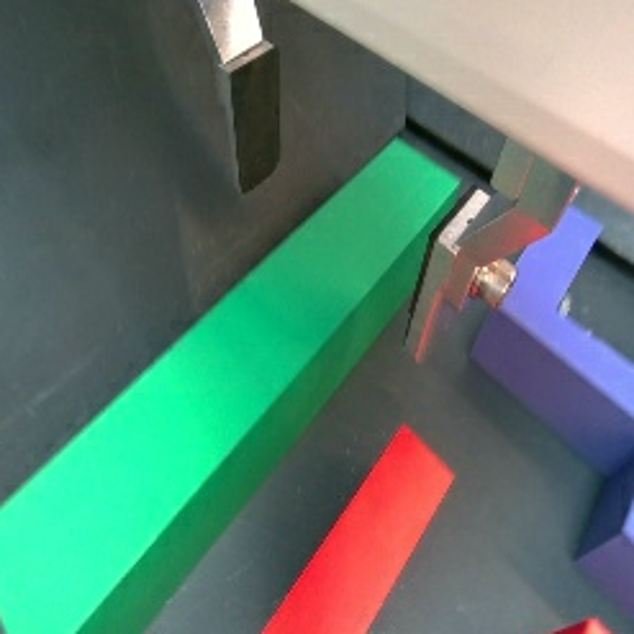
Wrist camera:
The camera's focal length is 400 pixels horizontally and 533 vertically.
Question: closer one? the spot at (x=255, y=219) / the spot at (x=44, y=275)
Answer in JSON.
Answer: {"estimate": "spot at (x=44, y=275)"}

Question: closest to cam between the spot at (x=180, y=55) and the spot at (x=160, y=363)? Answer in JSON.
Answer: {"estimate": "spot at (x=160, y=363)"}

Question: I'm wondering how far the spot at (x=160, y=363) is from the spot at (x=527, y=401). [cm] A rough figure will do. Answer in JSON.
Answer: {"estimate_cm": 15}

Question: What's the z-distance of the spot at (x=483, y=550) from the camera? [cm] A rough figure will do. Answer in JSON.
Answer: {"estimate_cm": 14}

Question: Report the point-to-point distance between the spot at (x=506, y=506) and the spot at (x=255, y=219). [cm] A rough figure will do. Answer in JSON.
Answer: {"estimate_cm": 14}

